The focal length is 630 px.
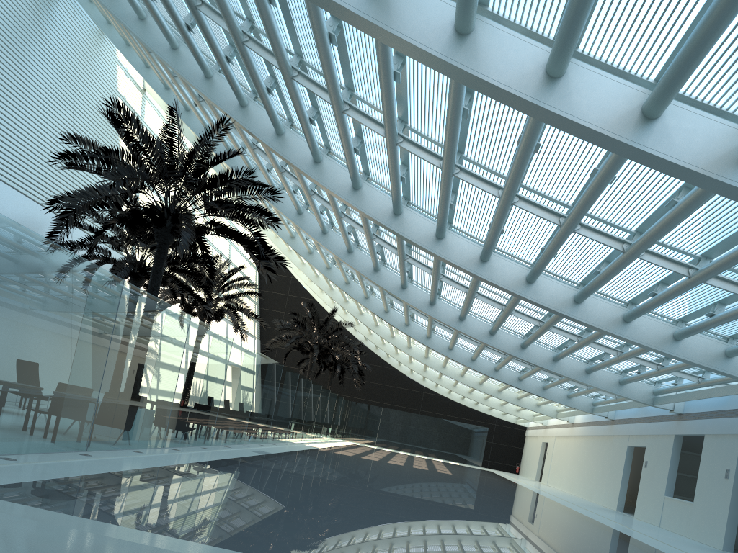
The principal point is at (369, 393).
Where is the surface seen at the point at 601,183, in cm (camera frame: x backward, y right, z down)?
(-723, 267, -241)

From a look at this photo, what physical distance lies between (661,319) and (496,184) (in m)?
4.82

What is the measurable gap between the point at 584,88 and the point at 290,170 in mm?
11657

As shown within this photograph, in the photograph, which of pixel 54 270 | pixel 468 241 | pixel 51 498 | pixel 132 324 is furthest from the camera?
pixel 468 241

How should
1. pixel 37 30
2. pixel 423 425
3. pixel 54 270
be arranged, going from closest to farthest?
pixel 54 270, pixel 37 30, pixel 423 425

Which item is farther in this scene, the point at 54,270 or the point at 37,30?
the point at 37,30

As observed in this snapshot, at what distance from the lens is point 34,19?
60.1 ft

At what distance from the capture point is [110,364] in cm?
960

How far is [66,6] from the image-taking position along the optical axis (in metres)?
20.1

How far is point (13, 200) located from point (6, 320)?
12240 millimetres

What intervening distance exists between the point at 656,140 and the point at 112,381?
8.01 m

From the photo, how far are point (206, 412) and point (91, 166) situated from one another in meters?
5.72

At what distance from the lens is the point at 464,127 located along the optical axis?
838 centimetres

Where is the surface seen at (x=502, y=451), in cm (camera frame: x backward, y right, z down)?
(-4210, 896, 392)

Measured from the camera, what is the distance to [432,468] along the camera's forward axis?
27171 millimetres

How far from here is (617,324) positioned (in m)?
11.7

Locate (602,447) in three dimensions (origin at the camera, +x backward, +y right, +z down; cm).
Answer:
(-2435, 906, 210)

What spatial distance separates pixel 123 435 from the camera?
34.3 feet

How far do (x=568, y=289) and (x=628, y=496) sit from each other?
79.8ft

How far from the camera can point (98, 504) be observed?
19.6ft

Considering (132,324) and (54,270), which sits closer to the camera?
(54,270)

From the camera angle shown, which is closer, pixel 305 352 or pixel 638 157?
pixel 638 157

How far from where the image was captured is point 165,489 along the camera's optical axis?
7.57 m
